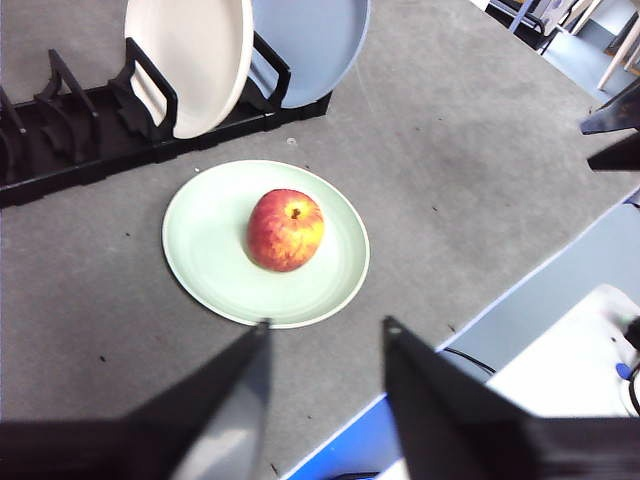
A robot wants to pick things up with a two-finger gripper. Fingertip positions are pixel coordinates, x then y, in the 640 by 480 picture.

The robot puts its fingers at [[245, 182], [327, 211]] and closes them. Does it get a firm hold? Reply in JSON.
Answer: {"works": false, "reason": "slips"}

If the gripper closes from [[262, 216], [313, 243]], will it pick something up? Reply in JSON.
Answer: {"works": false, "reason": "too_narrow"}

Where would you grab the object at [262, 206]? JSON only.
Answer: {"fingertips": [[240, 217], [329, 246]]}

